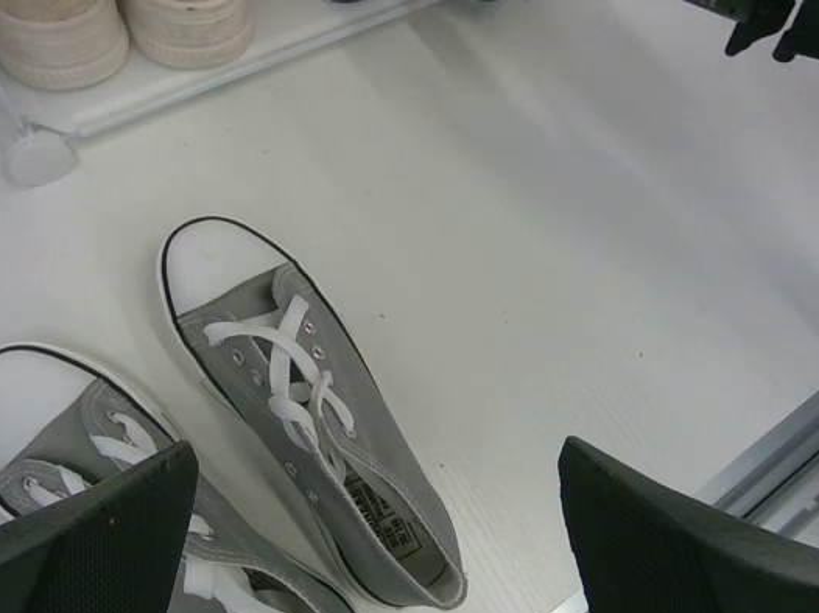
**Suppose another picture is butted against this photo's right edge. Is the sneaker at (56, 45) nearer that shared border than the opposite edge?**
no

**Turn this picture upside down. Is the shoe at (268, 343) then on the left or right of the sneaker?**
left

**Is the shoe closer to the image's right edge than to its left edge?**
no

